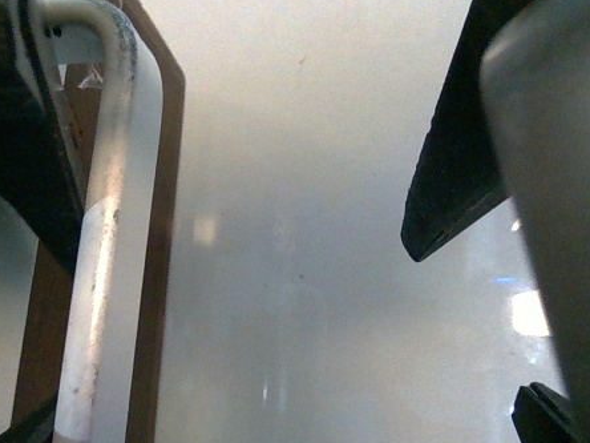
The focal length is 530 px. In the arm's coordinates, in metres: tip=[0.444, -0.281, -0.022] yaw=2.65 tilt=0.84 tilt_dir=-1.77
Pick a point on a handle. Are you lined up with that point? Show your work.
Handle: pixel (93, 310)
Spot straight below the gripper: (365, 422)
Offset right in the picture ≈ -0.027 m
Offset up in the picture ≈ 0.012 m
Picture right, in the arm's axes = (cos(yaw), sin(yaw)) = (cos(2.65), sin(2.65)) = (-0.882, 0.472)
Picture up, in the arm's axes = (-sin(yaw), cos(yaw)) = (-0.472, -0.882)
Move = offset right * picture right + offset up * picture up = -0.027 * (-0.882, 0.472) + 0.012 * (-0.472, -0.882) = (0.018, -0.023) m
Target = tip + move = (0.444, -0.281) + (0.018, -0.023) = (0.462, -0.304) m
Length of the move = sqrt(0.018^2 + (-0.023)^2) = 0.029 m
Lined up (within 0.02 m)? 0.029 >= 0.02, so no
